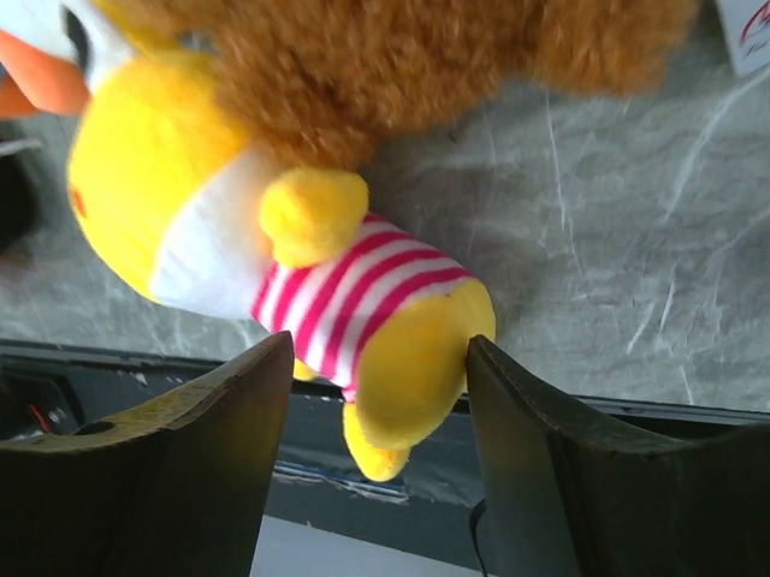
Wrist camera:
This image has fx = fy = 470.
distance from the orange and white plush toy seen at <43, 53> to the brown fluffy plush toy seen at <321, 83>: 18.6cm
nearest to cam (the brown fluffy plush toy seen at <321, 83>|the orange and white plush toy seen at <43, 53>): the brown fluffy plush toy
